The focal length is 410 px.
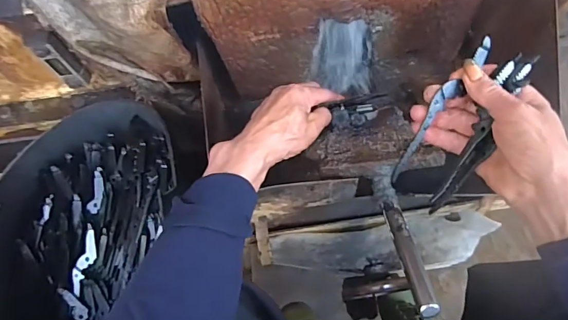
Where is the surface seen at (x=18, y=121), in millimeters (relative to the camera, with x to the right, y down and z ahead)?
(-442, -66, 697)

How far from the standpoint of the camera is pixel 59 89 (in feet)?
2.258

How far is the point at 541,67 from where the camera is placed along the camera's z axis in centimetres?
45.4

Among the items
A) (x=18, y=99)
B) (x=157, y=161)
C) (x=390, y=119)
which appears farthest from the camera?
(x=18, y=99)

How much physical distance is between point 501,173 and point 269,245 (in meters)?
0.319

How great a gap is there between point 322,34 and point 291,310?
51.0cm

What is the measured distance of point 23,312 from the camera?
616 mm

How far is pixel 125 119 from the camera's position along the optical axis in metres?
0.664

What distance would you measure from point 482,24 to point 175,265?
557 millimetres

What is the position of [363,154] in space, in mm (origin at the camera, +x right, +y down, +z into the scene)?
(96, -7, 487)

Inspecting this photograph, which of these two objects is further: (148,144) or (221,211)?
(148,144)

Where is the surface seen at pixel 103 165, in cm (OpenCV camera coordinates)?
(-27.7, 0.8, 63.8)

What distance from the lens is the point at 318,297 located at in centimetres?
124.2

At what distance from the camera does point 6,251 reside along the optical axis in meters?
0.594

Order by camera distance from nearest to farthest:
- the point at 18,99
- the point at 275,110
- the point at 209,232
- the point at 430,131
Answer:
1. the point at 209,232
2. the point at 430,131
3. the point at 275,110
4. the point at 18,99

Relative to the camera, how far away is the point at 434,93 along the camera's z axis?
0.363 meters

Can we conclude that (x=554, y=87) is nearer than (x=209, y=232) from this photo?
No

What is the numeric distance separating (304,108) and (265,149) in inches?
2.75

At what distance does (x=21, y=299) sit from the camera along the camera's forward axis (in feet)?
2.013

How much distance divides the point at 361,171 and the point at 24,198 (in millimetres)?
497

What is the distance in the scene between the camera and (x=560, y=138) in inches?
12.04

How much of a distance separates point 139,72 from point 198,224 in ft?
1.089

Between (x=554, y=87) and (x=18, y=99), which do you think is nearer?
(x=554, y=87)
